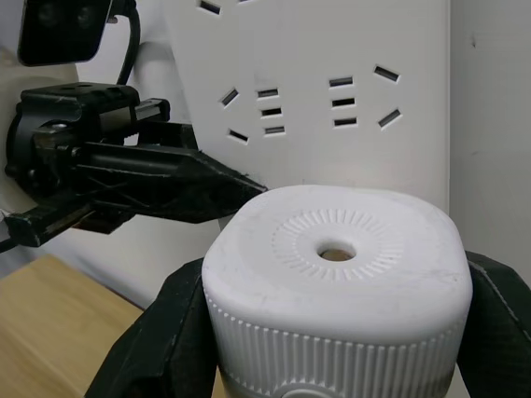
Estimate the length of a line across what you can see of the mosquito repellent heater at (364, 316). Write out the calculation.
Actual span ≈ 4.9 cm
Edges: (210, 316), (467, 316)
Span in the image = 467 - 210 = 257 px
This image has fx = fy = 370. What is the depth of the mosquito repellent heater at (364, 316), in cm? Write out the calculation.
Depth = focal length × actual span / span in the image = 370 × 4.9 / 257 = 7.1 cm
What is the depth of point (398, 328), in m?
0.06
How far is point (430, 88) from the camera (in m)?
0.10
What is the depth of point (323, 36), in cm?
10.1
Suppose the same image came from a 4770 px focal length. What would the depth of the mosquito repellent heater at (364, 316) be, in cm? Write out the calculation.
Depth = focal length × actual span / span in the image = 4770 × 4.9 / 257 = 90.9 cm
